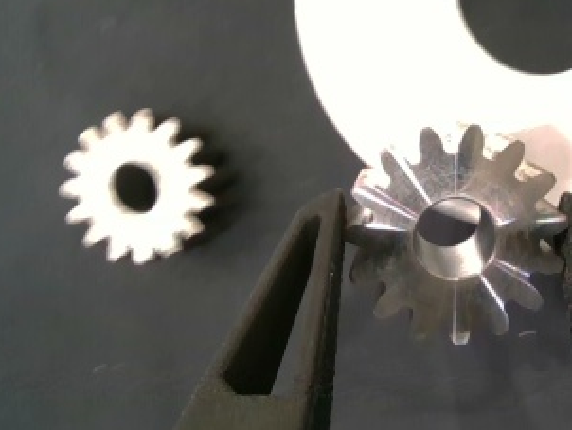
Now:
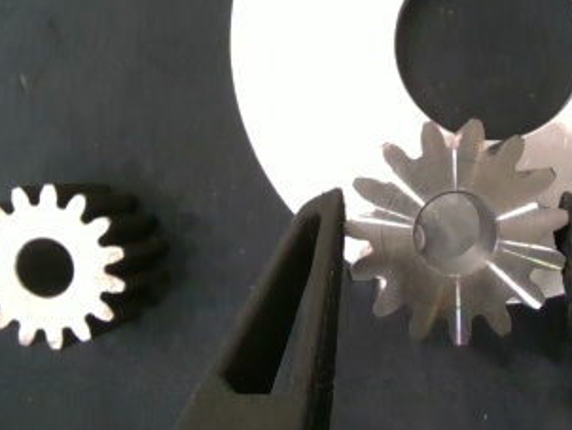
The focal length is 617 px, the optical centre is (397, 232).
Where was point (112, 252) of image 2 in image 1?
[203, 170]
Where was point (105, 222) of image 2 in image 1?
[192, 144]
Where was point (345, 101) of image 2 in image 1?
[404, 42]
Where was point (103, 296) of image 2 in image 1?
[187, 214]
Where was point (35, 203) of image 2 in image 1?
[126, 128]
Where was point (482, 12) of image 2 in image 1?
out of view
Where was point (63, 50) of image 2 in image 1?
out of view
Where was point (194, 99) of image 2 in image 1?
[263, 41]
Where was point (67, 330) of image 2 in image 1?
[153, 245]
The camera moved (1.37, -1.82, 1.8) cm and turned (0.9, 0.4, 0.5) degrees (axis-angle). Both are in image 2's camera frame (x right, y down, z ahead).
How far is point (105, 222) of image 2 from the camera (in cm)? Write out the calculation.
In image 1: (192, 144)
Lens distortion: small
Corrected for the turn = (192, 144) rotated by (-0.9, -0.4, -0.5) degrees = (187, 155)
Disparity in x = 187 - 105 = 82 px
Pixels from centre = 187 - 397 = -210 px
Depth = (focal length * move right - pixels from centre * move ahead) / disparity = (617 * 1.37 - (-210) * 1.8) / 82 = (845.29 - (-378)) / 82 = 1223.29 / 82 = 14.9 cm
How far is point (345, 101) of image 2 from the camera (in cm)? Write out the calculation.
In image 1: (404, 42)
Lens distortion: small
Corrected for the turn = (404, 42) rotated by (-0.9, -0.4, -0.5) degrees = (398, 53)
Disparity in x = 398 - 345 = 53 px
Pixels from centre = 398 - 397 = 1 px
Depth = (focal length * move right - pixels from centre * move ahead) / disparity = (617 * 1.37 - 1 * 1.8) / 53 = (845.29 - 1.8) / 53 = 843.49 / 53 = 15.9 cm
